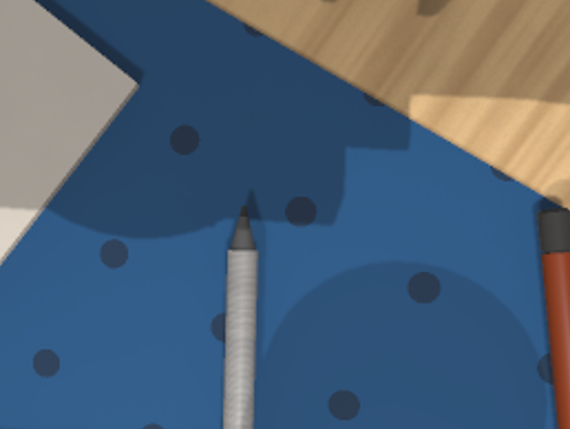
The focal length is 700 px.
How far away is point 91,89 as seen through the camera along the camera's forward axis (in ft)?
0.720

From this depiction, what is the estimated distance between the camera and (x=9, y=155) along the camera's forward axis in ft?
0.716

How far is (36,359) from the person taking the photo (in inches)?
8.61

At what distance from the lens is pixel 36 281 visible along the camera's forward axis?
0.220 metres

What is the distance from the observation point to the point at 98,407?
0.716 ft

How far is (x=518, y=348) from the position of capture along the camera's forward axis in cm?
22.0
